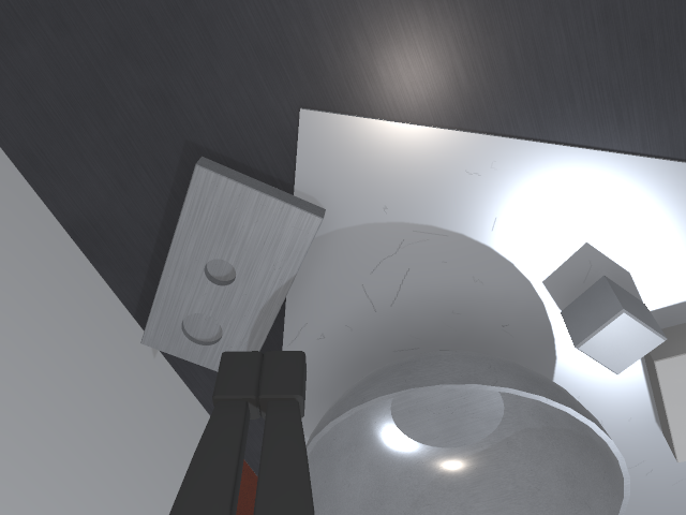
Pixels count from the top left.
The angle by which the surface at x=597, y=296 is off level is 90 deg.
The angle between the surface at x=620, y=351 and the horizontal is 0 deg.
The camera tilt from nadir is 33 deg.
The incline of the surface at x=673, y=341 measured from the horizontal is 90 deg.
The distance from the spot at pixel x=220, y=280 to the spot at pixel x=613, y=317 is 0.211 m.
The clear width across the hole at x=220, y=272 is 0.018 m.
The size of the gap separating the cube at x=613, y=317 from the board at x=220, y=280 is 0.147 m.
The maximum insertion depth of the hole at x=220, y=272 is 0.005 m.
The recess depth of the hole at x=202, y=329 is 0.003 m.
